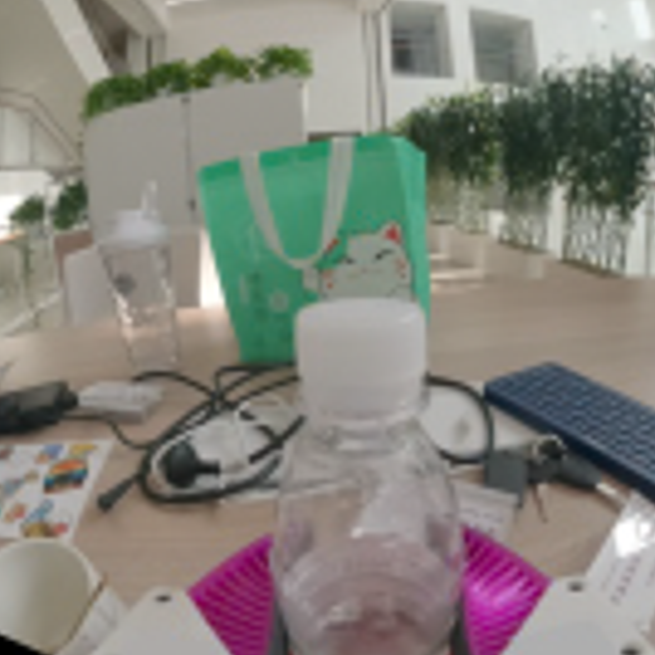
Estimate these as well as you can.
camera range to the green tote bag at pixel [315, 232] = 17.8 inches.
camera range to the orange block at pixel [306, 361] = Not in view.
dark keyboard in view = Yes.
